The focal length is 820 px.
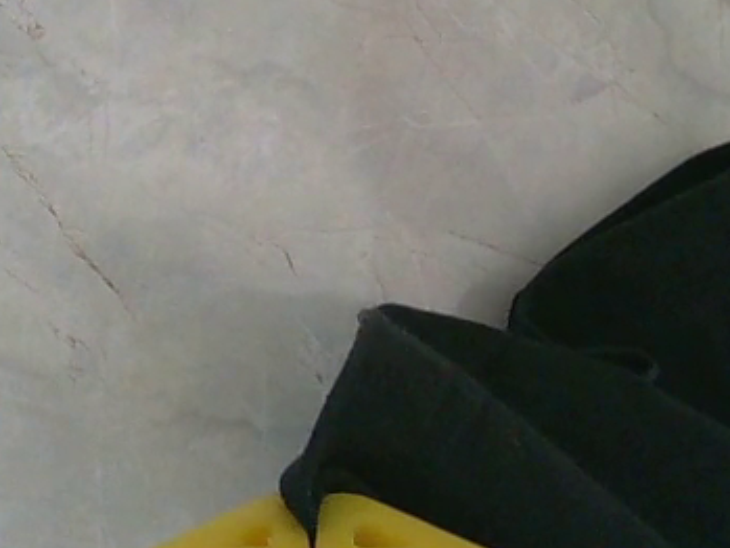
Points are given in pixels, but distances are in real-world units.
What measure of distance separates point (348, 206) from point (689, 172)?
0.092 m

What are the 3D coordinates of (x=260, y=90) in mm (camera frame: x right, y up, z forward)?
(-24, 43, 188)

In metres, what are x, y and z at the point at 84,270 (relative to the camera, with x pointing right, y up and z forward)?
(-0.062, 0.001, 0.178)

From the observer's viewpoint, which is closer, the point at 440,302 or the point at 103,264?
the point at 103,264

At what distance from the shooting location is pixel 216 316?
0.610 feet

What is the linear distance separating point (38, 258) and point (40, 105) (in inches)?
1.33

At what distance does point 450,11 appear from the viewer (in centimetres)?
20.1

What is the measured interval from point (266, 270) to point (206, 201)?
0.021 meters

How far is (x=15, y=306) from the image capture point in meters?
0.174

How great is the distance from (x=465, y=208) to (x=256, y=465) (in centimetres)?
7.9

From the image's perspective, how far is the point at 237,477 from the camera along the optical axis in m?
0.188

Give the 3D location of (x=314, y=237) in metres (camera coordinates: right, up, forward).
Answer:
(-0.012, 0.009, 0.192)

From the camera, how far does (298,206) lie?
19.1 cm

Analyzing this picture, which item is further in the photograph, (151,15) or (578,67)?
(578,67)

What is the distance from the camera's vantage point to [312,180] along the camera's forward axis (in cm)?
19.2

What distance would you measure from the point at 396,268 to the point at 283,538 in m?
0.122

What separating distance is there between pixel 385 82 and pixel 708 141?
8.9 cm

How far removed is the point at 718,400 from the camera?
0.204 meters

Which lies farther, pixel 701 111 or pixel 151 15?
pixel 701 111

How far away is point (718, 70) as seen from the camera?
0.222 meters

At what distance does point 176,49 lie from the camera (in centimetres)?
18.3
